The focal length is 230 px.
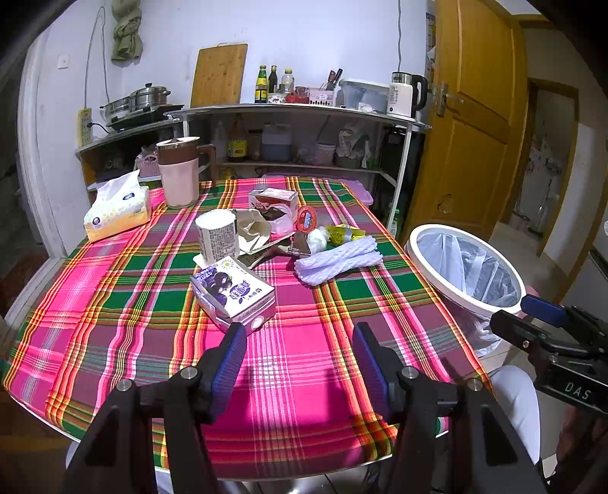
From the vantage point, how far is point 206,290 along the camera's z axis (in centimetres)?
19.9

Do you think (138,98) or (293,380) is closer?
(293,380)

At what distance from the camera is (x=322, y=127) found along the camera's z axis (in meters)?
1.234

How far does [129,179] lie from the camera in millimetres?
344

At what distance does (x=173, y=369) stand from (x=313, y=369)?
0.397 ft

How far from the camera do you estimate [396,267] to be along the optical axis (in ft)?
0.994

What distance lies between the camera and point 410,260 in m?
0.319

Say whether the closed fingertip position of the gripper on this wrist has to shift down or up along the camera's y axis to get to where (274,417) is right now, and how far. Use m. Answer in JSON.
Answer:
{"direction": "down", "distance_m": 0.076}

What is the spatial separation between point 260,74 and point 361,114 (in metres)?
0.664

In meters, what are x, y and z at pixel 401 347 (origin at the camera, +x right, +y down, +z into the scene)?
(0.096, 0.078, 0.200)

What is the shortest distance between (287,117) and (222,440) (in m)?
1.429

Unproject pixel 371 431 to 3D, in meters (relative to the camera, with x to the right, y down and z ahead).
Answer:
(0.052, 0.123, 0.136)

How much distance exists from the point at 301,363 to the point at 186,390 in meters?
0.133

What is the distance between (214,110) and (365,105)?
2.241 ft

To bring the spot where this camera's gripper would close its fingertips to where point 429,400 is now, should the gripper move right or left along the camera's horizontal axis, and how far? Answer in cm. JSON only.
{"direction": "right", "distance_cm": 4.2}

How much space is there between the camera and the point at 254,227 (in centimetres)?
30.6

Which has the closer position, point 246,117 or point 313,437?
point 313,437

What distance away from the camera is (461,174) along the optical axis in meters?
1.012

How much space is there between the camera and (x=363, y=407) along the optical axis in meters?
0.153

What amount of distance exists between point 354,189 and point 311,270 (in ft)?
3.153

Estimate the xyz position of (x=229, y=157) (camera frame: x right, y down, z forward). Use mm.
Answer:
(-407, -616, 1180)

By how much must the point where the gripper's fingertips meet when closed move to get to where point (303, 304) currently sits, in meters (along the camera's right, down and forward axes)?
(0.002, 0.006, 0.110)

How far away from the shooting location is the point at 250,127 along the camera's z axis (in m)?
1.131

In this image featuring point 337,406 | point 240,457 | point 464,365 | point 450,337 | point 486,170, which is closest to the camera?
point 240,457

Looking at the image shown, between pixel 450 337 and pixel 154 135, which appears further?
pixel 154 135

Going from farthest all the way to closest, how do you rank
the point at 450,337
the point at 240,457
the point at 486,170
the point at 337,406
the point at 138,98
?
the point at 486,170 > the point at 138,98 > the point at 450,337 > the point at 337,406 > the point at 240,457

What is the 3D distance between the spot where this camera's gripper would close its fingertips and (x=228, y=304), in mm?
81
